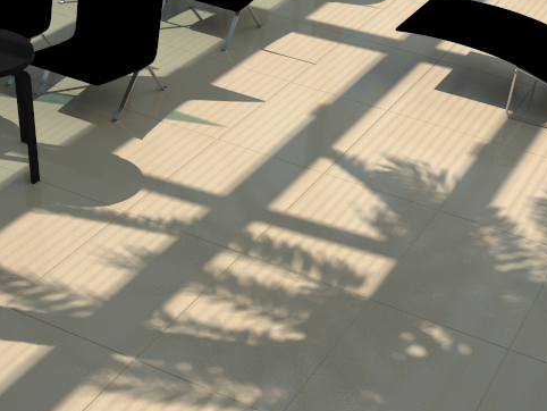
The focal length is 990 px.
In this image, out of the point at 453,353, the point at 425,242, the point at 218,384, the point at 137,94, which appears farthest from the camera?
the point at 137,94

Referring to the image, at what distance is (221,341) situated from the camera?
16.9 ft

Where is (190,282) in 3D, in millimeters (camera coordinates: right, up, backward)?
(-470, -433, -5573)

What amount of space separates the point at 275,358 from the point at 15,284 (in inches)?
59.5

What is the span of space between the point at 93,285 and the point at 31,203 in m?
0.93

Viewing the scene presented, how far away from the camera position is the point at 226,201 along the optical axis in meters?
6.33

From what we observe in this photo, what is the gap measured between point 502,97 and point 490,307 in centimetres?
283

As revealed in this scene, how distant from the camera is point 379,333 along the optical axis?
5.30 meters

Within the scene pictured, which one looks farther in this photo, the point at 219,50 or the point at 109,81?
the point at 219,50

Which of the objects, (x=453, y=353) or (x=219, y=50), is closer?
(x=453, y=353)

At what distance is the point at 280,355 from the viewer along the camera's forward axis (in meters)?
5.08

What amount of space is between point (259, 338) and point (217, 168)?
1786 millimetres

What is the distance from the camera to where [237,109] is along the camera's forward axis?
743cm

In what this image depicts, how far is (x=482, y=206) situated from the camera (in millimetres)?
6525

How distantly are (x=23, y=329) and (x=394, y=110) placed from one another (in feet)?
11.8

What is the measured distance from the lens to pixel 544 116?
7737 mm

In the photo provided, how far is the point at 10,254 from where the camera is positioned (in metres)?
5.67

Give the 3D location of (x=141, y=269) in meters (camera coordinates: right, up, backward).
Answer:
(-0.75, -0.37, -5.64)

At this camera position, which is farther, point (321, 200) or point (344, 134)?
point (344, 134)

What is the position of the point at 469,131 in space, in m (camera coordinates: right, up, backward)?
(1.44, 0.54, -7.42)

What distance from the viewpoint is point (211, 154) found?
683 centimetres

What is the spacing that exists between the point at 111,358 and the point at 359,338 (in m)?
1.31

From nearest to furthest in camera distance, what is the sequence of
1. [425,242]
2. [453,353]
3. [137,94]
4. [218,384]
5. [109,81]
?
[218,384]
[453,353]
[425,242]
[109,81]
[137,94]
